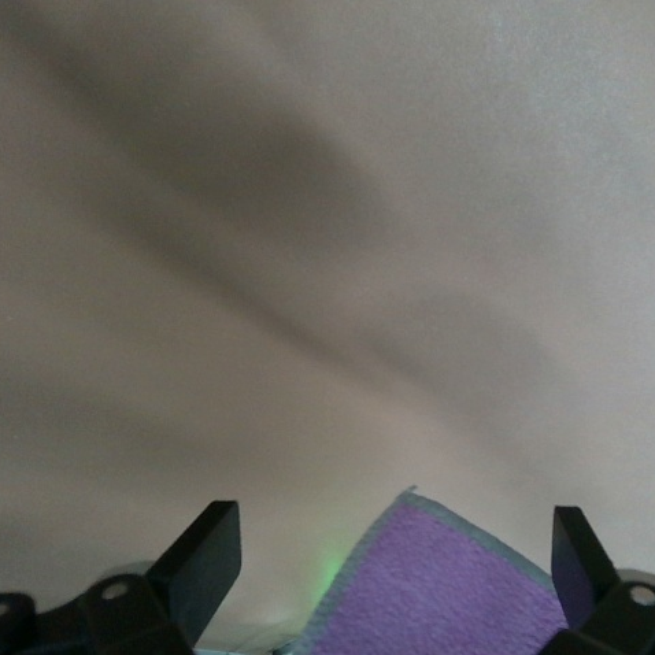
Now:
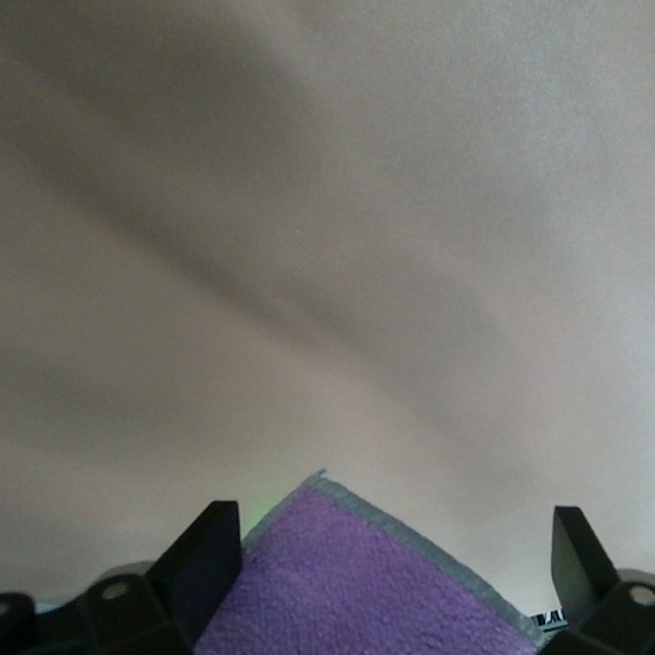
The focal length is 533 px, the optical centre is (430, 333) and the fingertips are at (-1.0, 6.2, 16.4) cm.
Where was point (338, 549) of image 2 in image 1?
[444, 561]
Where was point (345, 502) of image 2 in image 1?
[447, 520]
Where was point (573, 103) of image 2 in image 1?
[607, 155]
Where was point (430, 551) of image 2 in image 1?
[522, 563]
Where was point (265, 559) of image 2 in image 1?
[377, 570]
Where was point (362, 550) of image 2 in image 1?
[465, 562]
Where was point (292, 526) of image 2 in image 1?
[400, 541]
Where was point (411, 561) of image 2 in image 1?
[508, 572]
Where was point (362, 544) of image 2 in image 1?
[465, 558]
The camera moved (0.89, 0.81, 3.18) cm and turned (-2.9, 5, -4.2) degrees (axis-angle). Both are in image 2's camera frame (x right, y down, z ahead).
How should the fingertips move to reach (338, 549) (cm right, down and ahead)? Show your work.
Same point in image 1: (444, 561)
Lens distortion: small
Corrected for the turn = (444, 561) rotated by (2.9, -5, 4.2) degrees = (382, 529)
Disparity in x = 382 - 338 = 44 px
Pixels from centre = 382 - 430 = -48 px
Depth = (focal length × move right - pixels from centre × move ahead) / disparity = (533 × 0.89 - (-48) × 3.18) / 44 = (474.37 - (-152.64)) / 44 = 627.01 / 44 = 14.3 cm
Right of the camera = (x - centre x) × depth / focal length = (338 - 430) × 14.3 / 533 = -2.5 cm
Down from the camera = (y - centre y) × depth / focal length = (549 - 333) × 14.3 / 533 = 5.8 cm
Offset = (right, down, depth) - fingertips = (-2.5, 5.8, 14.3) - (-1.0, 6.2, 16.4) = (-1.5, -0.4, -2.1) cm
Would closing now pinch that exact spot? yes
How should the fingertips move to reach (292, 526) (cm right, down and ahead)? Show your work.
Same point in image 1: (400, 541)
Lens distortion: small
Corrected for the turn = (400, 541) rotated by (2.9, -5, 4.2) degrees = (340, 508)
Disparity in x = 340 - 292 = 48 px
Pixels from centre = 340 - 430 = -90 px
Depth = (focal length × move right - pixels from centre × move ahead) / disparity = (533 × 0.89 - (-90) × 3.18) / 48 = (474.37 - (-286.2)) / 48 = 760.57 / 48 = 15.8 cm
Right of the camera = (x - centre x) × depth / focal length = (292 - 430) × 15.8 / 533 = -4.1 cm
Down from the camera = (y - centre y) × depth / focal length = (526 - 333) × 15.8 / 533 = 5.7 cm
Offset = (right, down, depth) - fingertips = (-4.1, 5.7, 15.8) - (-1.0, 6.2, 16.4) = (-3.1, -0.5, -0.6) cm
Would closing now pinch that exact spot? maybe
